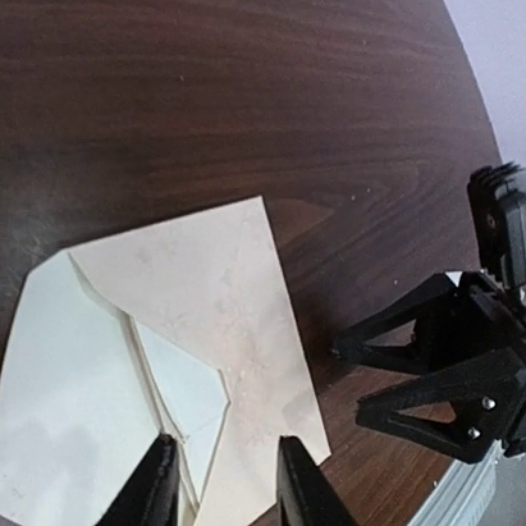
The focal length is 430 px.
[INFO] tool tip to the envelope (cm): 9.5
